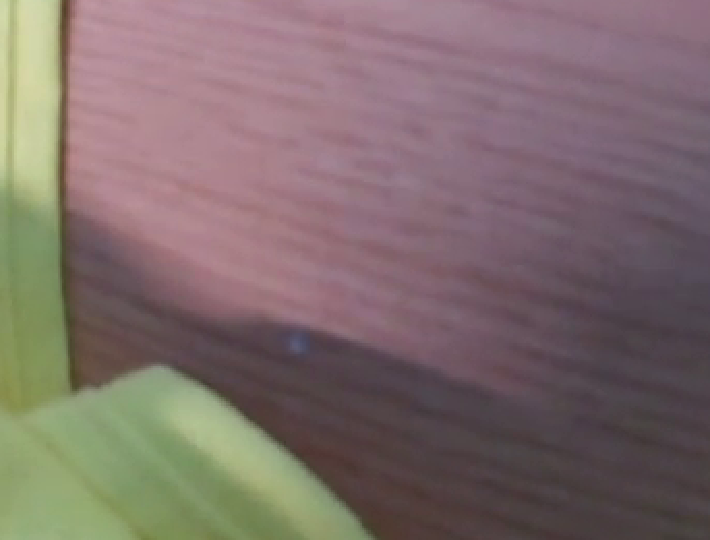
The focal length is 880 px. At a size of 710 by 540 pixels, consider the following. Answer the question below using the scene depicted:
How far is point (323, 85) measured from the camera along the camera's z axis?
141 millimetres

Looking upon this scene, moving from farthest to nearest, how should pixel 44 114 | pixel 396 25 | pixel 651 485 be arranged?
pixel 44 114, pixel 396 25, pixel 651 485

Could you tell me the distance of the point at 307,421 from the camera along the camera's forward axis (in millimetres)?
135

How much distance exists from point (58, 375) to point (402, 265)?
0.067m

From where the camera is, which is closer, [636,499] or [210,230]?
[636,499]

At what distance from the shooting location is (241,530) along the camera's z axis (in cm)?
11.6

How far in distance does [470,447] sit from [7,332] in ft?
0.292

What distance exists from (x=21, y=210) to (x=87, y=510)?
2.60 inches

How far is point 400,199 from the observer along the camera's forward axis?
0.134 meters

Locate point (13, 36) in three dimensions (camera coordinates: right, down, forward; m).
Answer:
(-0.072, -0.046, 0.164)

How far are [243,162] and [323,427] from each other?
0.147 feet

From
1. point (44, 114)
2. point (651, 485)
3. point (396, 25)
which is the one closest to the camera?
point (651, 485)

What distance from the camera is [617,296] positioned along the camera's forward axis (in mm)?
122

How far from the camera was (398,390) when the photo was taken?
0.131 meters

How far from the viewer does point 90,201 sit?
153 mm

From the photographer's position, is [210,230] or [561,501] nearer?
[561,501]

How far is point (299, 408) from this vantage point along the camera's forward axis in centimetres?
13.6

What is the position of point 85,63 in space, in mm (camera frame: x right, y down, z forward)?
(-53, -38, 158)

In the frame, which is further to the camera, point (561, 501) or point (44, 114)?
point (44, 114)

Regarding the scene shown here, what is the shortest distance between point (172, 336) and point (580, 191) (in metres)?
0.070

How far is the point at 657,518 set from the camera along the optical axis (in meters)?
0.117

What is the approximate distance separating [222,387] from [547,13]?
7.9 centimetres

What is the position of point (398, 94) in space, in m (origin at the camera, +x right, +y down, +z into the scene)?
(0.007, -0.028, 0.136)
